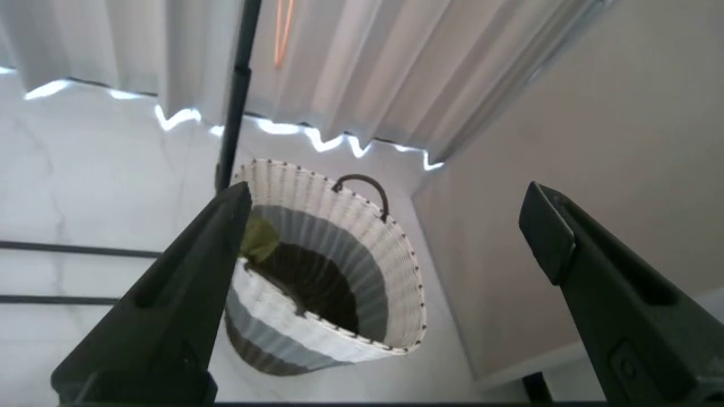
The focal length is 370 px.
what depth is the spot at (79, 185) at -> About 110.0 centimeters.
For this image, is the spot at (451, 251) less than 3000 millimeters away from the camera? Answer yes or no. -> Yes.
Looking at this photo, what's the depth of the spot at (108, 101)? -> Approximately 130.9 centimeters.
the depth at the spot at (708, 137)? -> I'd estimate 78.2 centimeters.
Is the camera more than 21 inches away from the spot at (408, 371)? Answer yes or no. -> Yes.
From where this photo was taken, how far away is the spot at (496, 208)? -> Looks like 126.7 centimeters.
